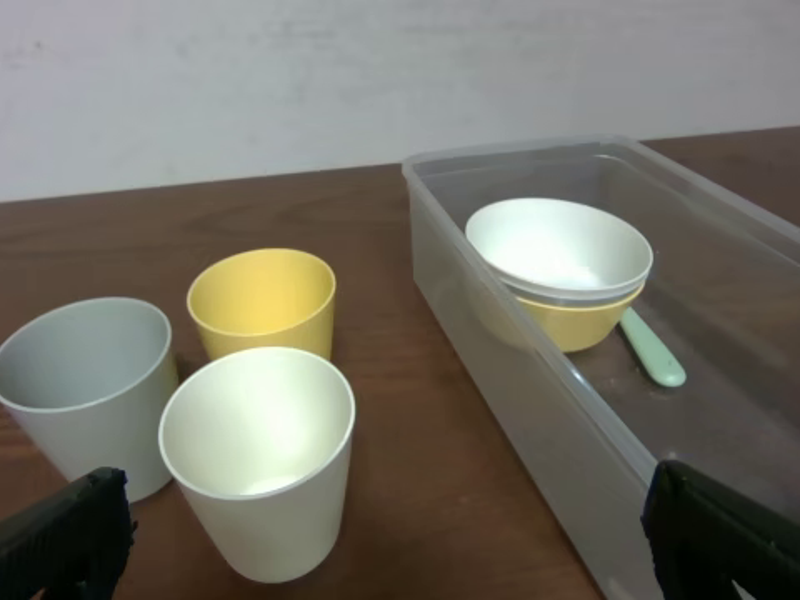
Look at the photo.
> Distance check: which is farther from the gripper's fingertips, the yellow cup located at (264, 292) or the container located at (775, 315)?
container
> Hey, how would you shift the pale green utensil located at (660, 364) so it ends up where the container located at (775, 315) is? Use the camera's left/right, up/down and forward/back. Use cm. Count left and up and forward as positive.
[-5, +3, -3]
